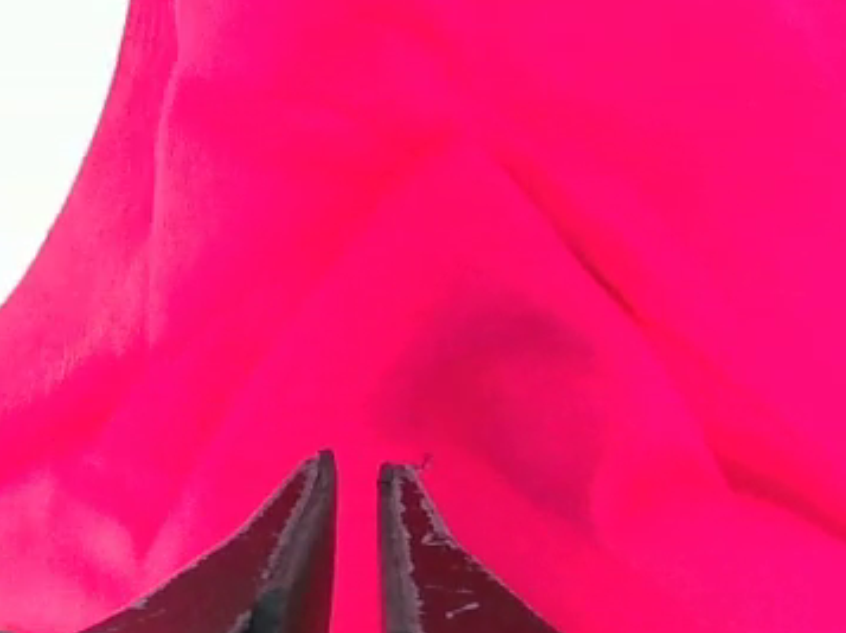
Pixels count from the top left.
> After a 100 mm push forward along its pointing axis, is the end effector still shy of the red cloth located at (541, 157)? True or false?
False.
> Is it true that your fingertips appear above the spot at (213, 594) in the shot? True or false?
True.
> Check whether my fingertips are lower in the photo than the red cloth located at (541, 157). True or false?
True.
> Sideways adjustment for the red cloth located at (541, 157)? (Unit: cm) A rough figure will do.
right by 3
